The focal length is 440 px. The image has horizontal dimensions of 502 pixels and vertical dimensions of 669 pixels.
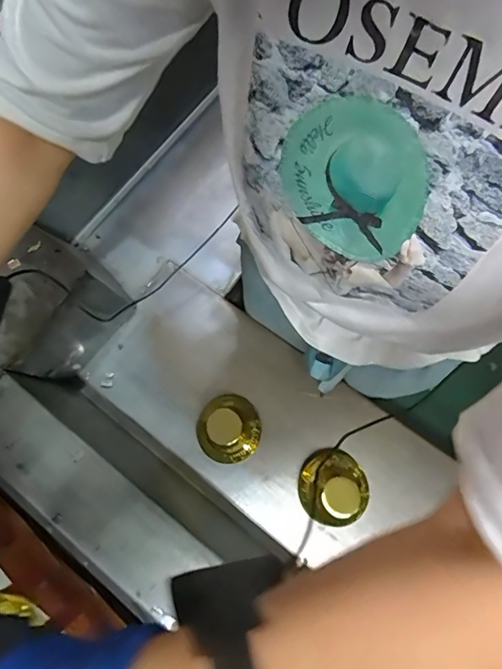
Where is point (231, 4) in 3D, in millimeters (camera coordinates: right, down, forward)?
(-11, -177, 224)

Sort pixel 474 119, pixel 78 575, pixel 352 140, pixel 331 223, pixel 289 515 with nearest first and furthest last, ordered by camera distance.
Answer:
1. pixel 474 119
2. pixel 352 140
3. pixel 331 223
4. pixel 78 575
5. pixel 289 515

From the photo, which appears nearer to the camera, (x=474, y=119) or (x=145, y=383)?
(x=474, y=119)

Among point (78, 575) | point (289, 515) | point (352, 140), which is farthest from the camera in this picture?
point (289, 515)

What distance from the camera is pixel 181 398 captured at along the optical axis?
2.426 feet

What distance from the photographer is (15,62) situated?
25.8 cm

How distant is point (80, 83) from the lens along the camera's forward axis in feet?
0.865

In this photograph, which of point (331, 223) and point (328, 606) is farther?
point (331, 223)

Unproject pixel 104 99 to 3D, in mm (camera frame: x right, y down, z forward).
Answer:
(-100, -160, 283)

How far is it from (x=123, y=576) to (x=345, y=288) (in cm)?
40.3

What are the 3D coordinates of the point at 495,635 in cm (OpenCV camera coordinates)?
(10.1, 12.5, 19.6)

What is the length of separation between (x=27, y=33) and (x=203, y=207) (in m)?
0.567

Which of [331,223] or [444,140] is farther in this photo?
[331,223]

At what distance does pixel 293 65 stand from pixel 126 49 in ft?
0.362

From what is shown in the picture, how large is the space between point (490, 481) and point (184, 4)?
29.8 centimetres

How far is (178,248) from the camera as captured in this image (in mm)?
791

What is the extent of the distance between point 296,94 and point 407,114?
58 millimetres

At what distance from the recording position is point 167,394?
2.435 feet

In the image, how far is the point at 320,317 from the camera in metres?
0.445

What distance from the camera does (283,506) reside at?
0.682 metres

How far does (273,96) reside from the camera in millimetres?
233

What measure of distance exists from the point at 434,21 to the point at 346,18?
4.0 centimetres

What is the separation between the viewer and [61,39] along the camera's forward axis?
0.805ft
